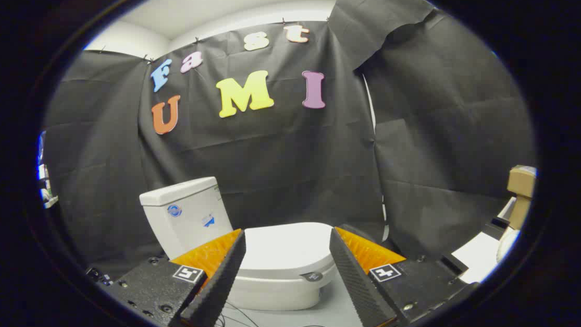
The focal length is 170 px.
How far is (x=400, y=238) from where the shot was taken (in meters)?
0.759

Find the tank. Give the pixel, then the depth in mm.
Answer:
[184, 213], 453 mm

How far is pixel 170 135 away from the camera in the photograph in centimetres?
108.4

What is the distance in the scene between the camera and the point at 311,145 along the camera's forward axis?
1.128 meters

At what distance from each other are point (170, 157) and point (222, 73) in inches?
34.30

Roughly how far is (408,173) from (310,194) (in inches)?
27.35

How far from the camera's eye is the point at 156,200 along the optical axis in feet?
1.187

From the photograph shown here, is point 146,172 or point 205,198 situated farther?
point 146,172

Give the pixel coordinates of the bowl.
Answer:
(274, 291)

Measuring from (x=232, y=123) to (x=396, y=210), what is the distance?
1238 mm

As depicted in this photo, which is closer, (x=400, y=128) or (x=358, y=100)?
(x=400, y=128)

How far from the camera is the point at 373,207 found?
1.049m

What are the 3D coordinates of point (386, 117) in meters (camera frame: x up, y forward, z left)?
(0.305, 0.817, -0.554)

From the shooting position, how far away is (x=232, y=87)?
1035 mm

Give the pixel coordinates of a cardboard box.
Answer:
(521, 182)

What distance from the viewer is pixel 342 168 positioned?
1112 mm

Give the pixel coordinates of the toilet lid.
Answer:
(285,249)

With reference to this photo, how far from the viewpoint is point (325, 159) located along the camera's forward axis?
113.0 centimetres

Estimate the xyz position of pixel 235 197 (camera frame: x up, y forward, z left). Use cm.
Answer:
(-29.1, 119.1, 41.1)

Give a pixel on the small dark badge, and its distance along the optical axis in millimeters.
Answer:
[312, 276], 348 millimeters

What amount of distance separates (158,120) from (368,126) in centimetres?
164.6

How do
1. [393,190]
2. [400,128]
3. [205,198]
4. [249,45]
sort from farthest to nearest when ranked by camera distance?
[249,45]
[393,190]
[400,128]
[205,198]

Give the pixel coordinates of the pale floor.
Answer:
(337, 310)
